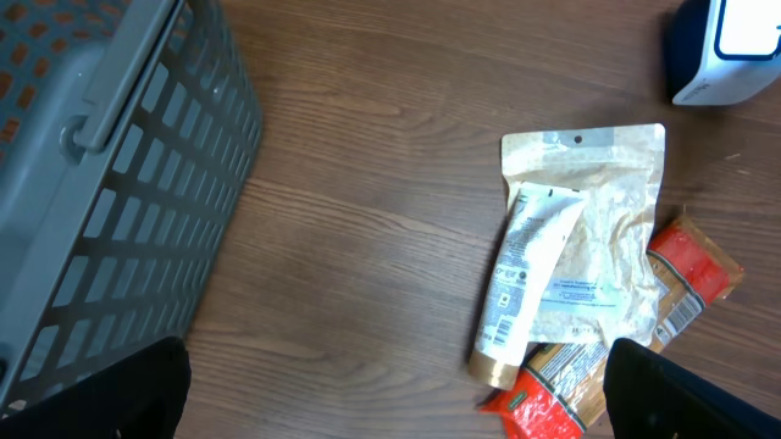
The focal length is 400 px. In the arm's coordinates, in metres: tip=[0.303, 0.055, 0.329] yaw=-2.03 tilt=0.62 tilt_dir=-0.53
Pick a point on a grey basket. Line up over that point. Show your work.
Grey basket: at (131, 109)
Going straight down, the gripper lands at: (376, 301)
Offset right in the image ≈ -0.119 m
Offset up in the image ≈ 0.098 m
Image right, in the arm's axes = (cos(yaw), sin(yaw)) = (cos(-2.03), sin(-2.03)) = (-0.443, -0.896)
Image up, in the arm's axes = (-sin(yaw), cos(yaw)) = (0.896, -0.443)
Move = offset right × image right + offset up × image up = -0.119 × (-0.443, -0.896) + 0.098 × (0.896, -0.443) = (0.141, 0.063) m
New position = tip + move = (0.303, 0.055) + (0.141, 0.063) = (0.444, 0.118) m
Length of the move = √(0.141² + 0.063²) = 0.154 m
Lined up already (within 0.02 m)? 0.154 ≥ 0.02, so no
